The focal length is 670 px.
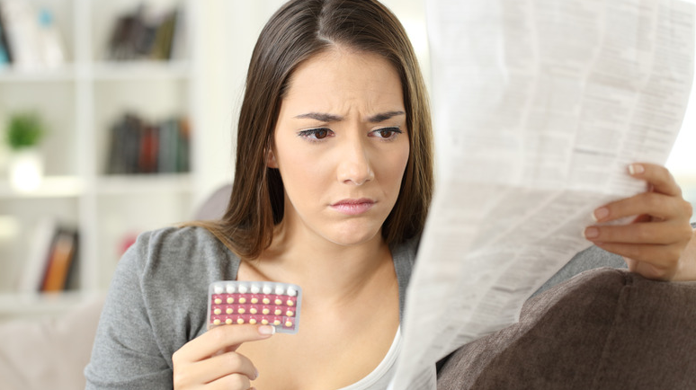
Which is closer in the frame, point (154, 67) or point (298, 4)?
point (298, 4)

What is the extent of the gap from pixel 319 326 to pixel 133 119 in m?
2.15

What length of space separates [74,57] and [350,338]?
251 cm

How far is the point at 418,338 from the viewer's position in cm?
68

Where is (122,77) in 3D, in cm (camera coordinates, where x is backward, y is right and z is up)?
(-309, -104, 54)

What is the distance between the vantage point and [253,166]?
3.89ft

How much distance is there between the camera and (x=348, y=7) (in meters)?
1.14

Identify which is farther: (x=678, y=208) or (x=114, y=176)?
(x=114, y=176)

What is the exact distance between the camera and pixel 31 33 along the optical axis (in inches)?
115

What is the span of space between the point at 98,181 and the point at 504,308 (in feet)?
8.70

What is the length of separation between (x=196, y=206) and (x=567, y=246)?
2.55 metres

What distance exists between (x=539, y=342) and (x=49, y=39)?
2817mm

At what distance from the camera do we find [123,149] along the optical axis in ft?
10.1

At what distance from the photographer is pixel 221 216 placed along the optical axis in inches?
55.9

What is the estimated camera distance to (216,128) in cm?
301

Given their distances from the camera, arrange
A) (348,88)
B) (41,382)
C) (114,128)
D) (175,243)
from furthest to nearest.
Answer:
(114,128) > (41,382) > (175,243) > (348,88)

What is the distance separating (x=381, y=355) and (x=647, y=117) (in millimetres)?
642

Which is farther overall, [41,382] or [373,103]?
[41,382]

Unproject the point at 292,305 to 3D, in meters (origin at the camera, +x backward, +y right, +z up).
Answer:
(-0.87, -0.07, -0.15)

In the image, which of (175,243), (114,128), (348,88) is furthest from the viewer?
(114,128)

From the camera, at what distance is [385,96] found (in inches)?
40.8

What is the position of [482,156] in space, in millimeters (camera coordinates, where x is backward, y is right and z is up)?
(-628, 126, 36)

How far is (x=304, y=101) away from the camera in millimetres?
1032
